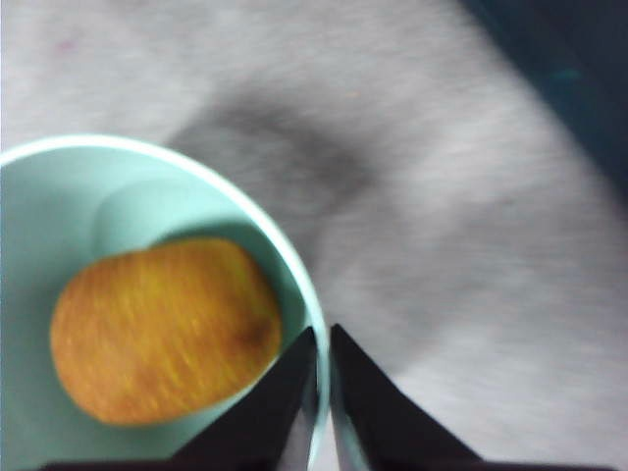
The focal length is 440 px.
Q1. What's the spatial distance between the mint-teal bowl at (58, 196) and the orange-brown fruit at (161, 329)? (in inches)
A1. 2

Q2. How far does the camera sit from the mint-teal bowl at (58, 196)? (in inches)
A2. 5

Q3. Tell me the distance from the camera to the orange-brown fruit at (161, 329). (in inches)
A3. 5

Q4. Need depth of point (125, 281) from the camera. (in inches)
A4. 5

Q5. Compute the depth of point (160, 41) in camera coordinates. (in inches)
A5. 6

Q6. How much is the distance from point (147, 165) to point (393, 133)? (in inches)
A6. 3

